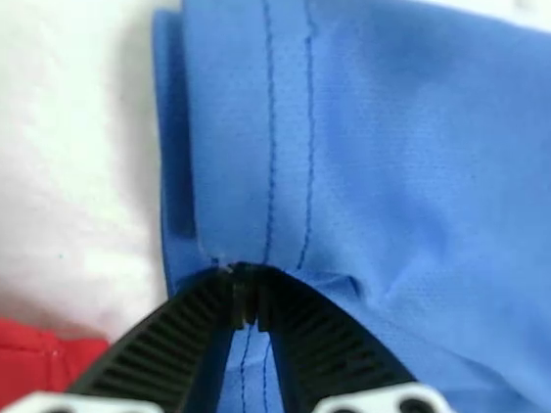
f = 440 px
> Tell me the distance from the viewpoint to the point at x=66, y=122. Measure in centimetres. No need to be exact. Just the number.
11
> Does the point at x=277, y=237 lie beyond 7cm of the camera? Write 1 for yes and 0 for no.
1
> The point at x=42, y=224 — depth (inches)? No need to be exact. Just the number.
5
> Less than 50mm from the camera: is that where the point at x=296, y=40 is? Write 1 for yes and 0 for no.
0
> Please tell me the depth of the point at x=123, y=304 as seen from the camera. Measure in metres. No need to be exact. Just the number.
0.14
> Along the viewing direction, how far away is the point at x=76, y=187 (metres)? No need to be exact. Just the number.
0.12
